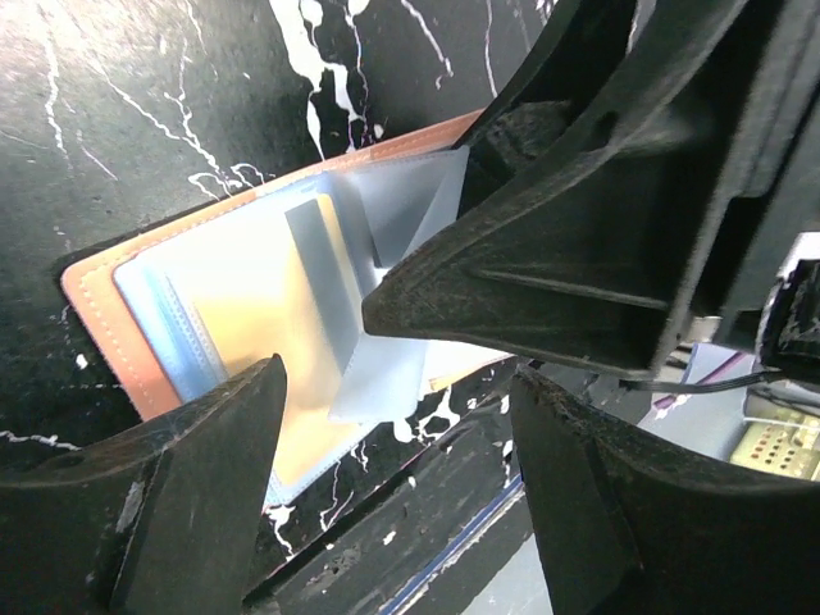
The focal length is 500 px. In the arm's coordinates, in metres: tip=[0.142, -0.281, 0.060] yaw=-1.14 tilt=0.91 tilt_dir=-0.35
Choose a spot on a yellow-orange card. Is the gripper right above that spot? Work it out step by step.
Yellow-orange card: pixel (258, 308)
Going straight down, the gripper lands at: (324, 343)
Error right in the picture ≈ -0.023 m
Error up in the picture ≈ 0.017 m
Picture right, in the arm's axes = (cos(yaw), sin(yaw)) = (cos(-1.14), sin(-1.14)) = (0.418, -0.909)
Picture up, in the arm's axes = (-sin(yaw), cos(yaw)) = (0.909, 0.418)
Move = error right × picture right + error up × picture up = -0.023 × (0.418, -0.909) + 0.017 × (0.909, 0.418) = (0.006, 0.028) m
Target = tip + move = (0.142, -0.281) + (0.006, 0.028) = (0.148, -0.253) m
Distance to move = √(0.006² + 0.028²) = 0.029 m
Lined up (within 0.02 m)? 0.029 ≥ 0.02, so no
